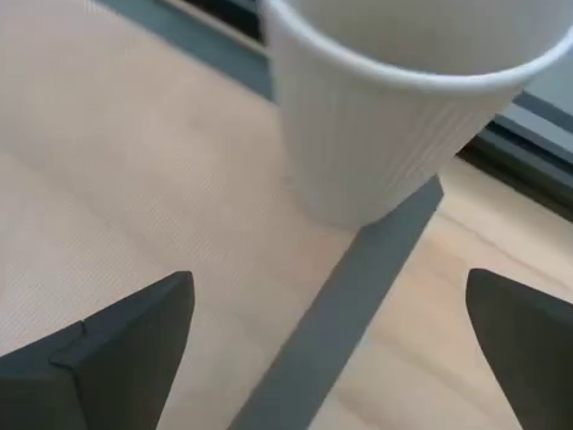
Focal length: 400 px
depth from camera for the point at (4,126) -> 199 millimetres.
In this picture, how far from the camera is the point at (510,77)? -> 87 millimetres.
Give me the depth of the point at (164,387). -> 88 millimetres.
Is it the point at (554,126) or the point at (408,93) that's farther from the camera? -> The point at (554,126).
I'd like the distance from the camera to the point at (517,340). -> 84 millimetres.
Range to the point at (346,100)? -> 96 millimetres.
